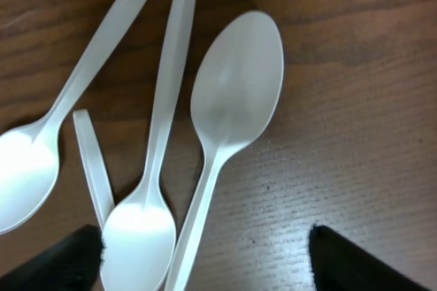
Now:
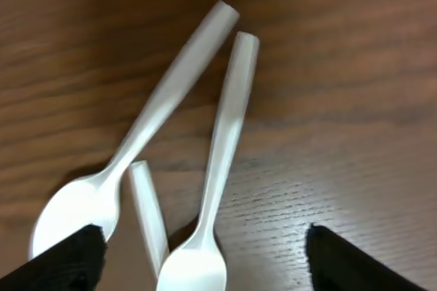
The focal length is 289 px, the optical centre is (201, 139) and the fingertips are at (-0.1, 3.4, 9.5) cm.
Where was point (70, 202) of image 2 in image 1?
[5, 156]
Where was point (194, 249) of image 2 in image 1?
[138, 204]
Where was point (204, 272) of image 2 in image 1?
[151, 230]
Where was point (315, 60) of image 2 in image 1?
out of view
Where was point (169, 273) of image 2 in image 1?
[114, 230]
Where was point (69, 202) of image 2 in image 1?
[4, 157]
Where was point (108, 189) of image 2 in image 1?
[45, 141]
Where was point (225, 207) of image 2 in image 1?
[172, 159]
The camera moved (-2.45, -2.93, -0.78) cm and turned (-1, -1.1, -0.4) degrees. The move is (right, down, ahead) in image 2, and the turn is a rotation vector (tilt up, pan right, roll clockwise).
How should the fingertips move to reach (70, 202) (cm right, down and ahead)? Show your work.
Same point in image 1: (5, 156)
Lens distortion: small
Without the rotation = (5, 156) rotated by (1, 1.1, 0.4) degrees = (13, 149)
Parallax in x = 13 - 70 = -57 px
Pixels from centre = 13 - 201 = -188 px
Depth = (focal length · move right - pixels from centre · move ahead) / parallax = (289 · (-2.45) - (-188) · (-0.78)) / (-57) = (-708.05 - 146.64) / (-57) = -854.69 / (-57) = 15.0 cm
Right of the camera = (x - centre x) · depth / focal length = (70 - 201) · 15.0 / 289 = -6.8 cm
Down from the camera = (y - centre y) · depth / focal length = (202 - 139) · 15.0 / 289 = 3.3 cm
From the fingertips = (right, down, depth) - fingertips = (-6.8, 3.3, 15.0) - (-0.1, 3.4, 9.5) = (-6.7, -0.1, 5.5) cm
Between the fingers? no
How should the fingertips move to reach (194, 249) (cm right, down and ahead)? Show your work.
Same point in image 1: (138, 204)
Lens distortion: small
Without the rotation = (138, 204) rotated by (1, 1.1, 0.4) degrees = (144, 198)
Parallax in y = 198 - 249 = -51 px
Pixels from centre = 198 - 139 = 59 px
Depth = (focal length · move down - pixels from centre · move ahead) / parallax = (289 · (-2.93) - 59 · (-0.78)) / (-51) = (-846.77 - (-46.02)) / (-51) = -800.75 / (-51) = 15.7 cm
Right of the camera = (x - centre x) · depth / focal length = (194 - 201) · 15.7 / 289 = -0.4 cm
Down from the camera = (y - centre y) · depth / focal length = (249 - 139) · 15.7 / 289 = 6.0 cm
From the fingertips = (right, down, depth) - fingertips = (-0.4, 6.0, 15.7) - (-0.1, 3.4, 9.5) = (-0.3, 2.6, 6.2) cm
Between the fingers? no
